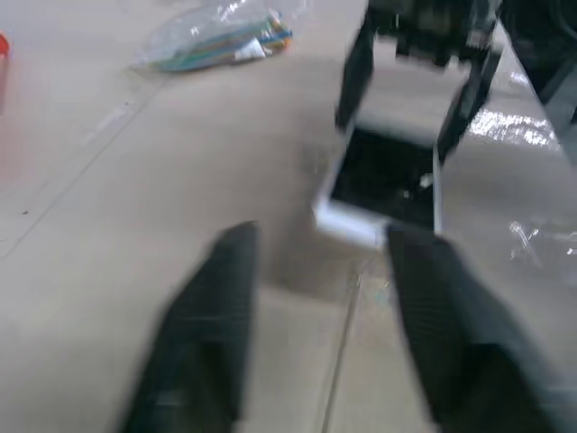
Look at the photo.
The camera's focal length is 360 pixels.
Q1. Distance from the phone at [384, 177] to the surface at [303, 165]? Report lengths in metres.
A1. 0.082 metres

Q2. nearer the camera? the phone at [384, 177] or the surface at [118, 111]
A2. the phone at [384, 177]

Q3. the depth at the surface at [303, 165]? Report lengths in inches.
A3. 10.8 inches

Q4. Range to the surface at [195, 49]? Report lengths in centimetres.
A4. 37.0 centimetres

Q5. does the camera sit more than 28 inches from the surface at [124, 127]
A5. no

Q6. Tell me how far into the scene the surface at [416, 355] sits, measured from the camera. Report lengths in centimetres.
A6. 8.0 centimetres

